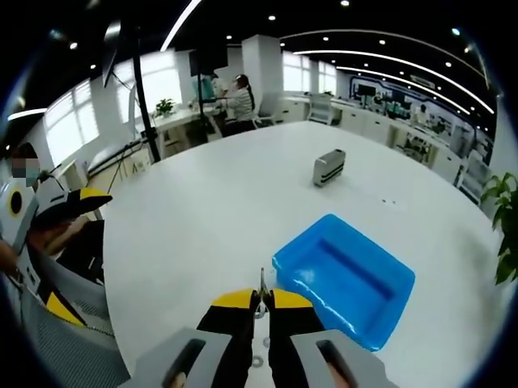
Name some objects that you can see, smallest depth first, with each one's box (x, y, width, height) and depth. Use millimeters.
1. blue plastic tray: [273, 214, 142, 137], 195 mm
2. gray metal box: [313, 149, 33, 38], 359 mm
3. computer monitor: [192, 76, 24, 25], 1355 mm
4. white desk: [137, 107, 84, 51], 1755 mm
5. white cabinet: [363, 112, 27, 34], 1771 mm
6. white cabinet: [340, 108, 26, 28], 2024 mm
7. white office chair: [253, 93, 26, 35], 2034 mm
8. green potted plant: [155, 99, 20, 18], 2185 mm
9. white office chair: [308, 95, 25, 30], 2332 mm
10. white cabinet: [278, 99, 30, 24], 2839 mm
11. computer monitor: [357, 84, 19, 12], 3416 mm

